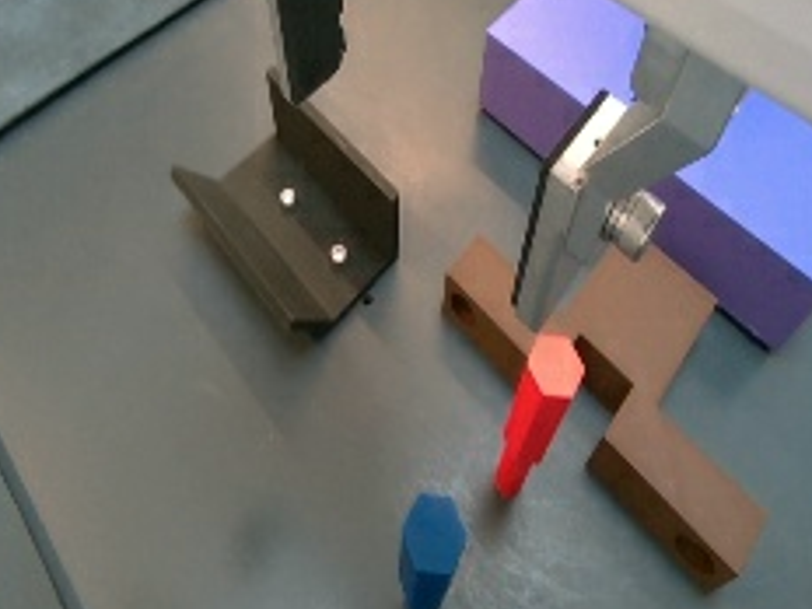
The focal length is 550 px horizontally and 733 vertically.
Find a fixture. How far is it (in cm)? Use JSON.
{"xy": [299, 222], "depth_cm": 36.4}
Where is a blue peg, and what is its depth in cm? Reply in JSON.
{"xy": [435, 554], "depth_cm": 18.5}
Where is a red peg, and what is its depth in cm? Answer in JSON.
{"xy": [537, 414], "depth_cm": 22.0}
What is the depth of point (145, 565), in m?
0.278
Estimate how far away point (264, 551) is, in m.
0.281
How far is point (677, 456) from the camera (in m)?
0.271
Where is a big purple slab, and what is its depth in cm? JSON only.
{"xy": [771, 204], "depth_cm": 30.7}
